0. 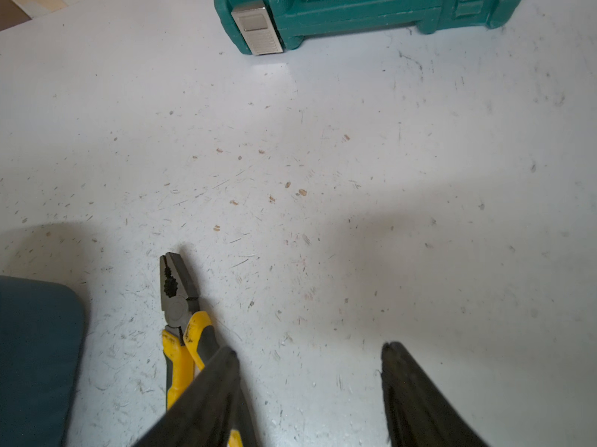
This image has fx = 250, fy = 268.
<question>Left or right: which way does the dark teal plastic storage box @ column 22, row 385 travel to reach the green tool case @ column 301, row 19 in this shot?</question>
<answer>Right.</answer>
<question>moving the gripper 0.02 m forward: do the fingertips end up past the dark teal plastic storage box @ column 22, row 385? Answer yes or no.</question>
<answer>No.</answer>
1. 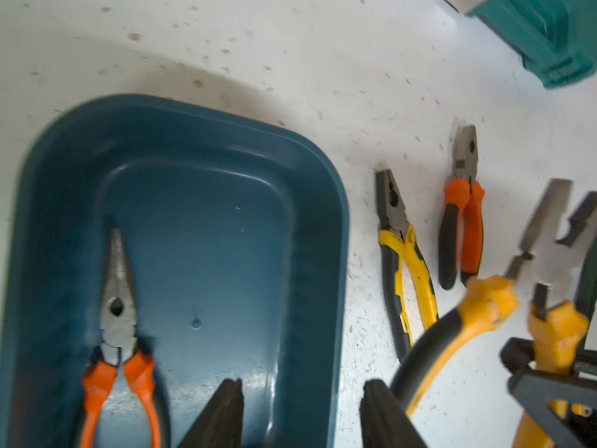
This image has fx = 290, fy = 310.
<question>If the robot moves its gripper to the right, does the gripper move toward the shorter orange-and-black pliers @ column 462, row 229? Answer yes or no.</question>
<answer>Yes.</answer>
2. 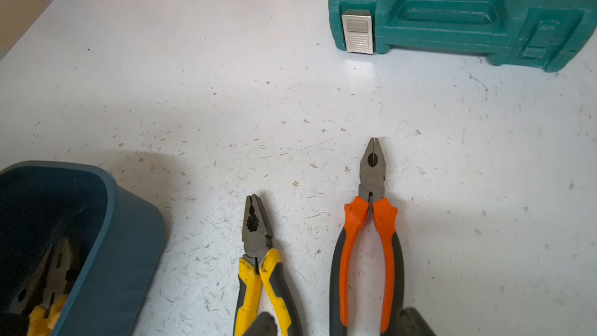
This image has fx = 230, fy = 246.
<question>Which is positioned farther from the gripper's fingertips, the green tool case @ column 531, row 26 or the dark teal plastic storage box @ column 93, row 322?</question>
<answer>The green tool case.</answer>
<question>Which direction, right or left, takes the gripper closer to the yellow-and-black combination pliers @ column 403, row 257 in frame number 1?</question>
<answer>Right.</answer>
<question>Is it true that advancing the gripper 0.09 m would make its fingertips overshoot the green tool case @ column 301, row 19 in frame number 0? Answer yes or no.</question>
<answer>No.</answer>
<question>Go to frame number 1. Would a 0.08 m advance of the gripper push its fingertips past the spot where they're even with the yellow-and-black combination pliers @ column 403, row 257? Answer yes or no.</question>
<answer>No.</answer>
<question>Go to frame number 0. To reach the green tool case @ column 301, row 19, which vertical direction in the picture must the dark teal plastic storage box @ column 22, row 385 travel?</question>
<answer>Up.</answer>
